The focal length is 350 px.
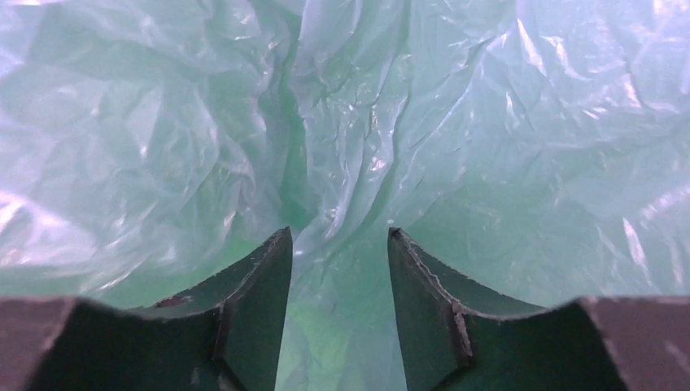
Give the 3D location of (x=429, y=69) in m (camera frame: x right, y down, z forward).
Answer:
(0.042, -0.062, 0.171)

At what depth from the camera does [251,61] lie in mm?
165

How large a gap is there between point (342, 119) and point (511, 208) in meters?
0.096

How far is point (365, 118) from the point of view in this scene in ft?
0.551

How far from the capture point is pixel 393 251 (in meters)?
0.134

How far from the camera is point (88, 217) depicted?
0.163m

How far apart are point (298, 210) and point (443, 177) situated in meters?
0.073

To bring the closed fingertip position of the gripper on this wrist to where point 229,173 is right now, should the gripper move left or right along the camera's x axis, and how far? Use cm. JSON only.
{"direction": "left", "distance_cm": 5.3}

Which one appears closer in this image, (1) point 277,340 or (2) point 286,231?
(1) point 277,340

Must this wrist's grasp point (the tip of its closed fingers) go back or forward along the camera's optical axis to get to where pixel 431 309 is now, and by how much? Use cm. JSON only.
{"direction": "back", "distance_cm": 7.2}

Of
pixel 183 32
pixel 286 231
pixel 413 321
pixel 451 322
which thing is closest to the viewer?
pixel 451 322

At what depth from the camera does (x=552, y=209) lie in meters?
0.177

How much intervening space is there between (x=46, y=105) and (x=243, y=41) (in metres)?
0.095

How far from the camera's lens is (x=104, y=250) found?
0.164 meters

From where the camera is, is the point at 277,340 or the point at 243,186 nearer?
the point at 277,340

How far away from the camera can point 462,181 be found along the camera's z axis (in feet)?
0.572

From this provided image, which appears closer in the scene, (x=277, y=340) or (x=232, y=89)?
(x=277, y=340)

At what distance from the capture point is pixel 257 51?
0.541 feet

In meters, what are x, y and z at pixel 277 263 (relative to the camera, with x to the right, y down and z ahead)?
(-0.021, 0.022, 0.114)

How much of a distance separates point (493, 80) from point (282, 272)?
0.453 ft

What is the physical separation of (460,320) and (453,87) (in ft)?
0.456

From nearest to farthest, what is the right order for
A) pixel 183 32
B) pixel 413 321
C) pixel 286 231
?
pixel 413 321, pixel 286 231, pixel 183 32

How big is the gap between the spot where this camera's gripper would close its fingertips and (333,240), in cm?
2.0

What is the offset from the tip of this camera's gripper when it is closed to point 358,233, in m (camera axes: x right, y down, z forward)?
(0.009, 0.001, 0.021)

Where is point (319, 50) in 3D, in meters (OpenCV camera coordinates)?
(-0.011, -0.069, 0.164)

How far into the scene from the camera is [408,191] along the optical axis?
6.76 inches

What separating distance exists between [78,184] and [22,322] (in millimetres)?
163
